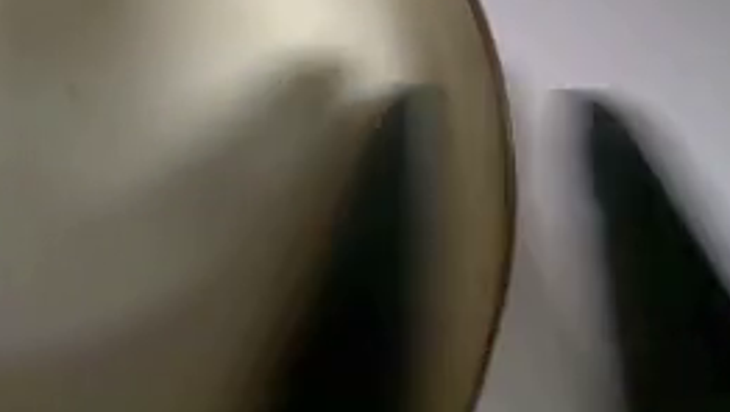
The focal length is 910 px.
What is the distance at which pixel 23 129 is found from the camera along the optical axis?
0.157m

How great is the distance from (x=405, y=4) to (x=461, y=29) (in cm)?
1.0

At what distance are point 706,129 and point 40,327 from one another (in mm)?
109

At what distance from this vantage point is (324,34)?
147mm

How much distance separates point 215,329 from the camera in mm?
149

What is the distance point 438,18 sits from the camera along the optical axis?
0.139 metres

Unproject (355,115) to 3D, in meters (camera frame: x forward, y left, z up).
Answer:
(0.146, 0.001, 0.015)

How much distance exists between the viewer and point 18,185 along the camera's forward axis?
0.514ft

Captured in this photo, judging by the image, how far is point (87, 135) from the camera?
156mm

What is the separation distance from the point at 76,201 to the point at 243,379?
0.041 metres

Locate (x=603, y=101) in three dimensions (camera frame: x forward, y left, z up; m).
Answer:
(0.134, -0.036, 0.016)

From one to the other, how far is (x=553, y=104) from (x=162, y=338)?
72 mm

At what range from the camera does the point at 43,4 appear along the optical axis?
157 millimetres

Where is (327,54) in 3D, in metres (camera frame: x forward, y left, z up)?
(0.147, 0.006, 0.025)

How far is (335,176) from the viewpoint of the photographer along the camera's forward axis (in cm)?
14.7

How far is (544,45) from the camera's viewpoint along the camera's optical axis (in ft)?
0.446
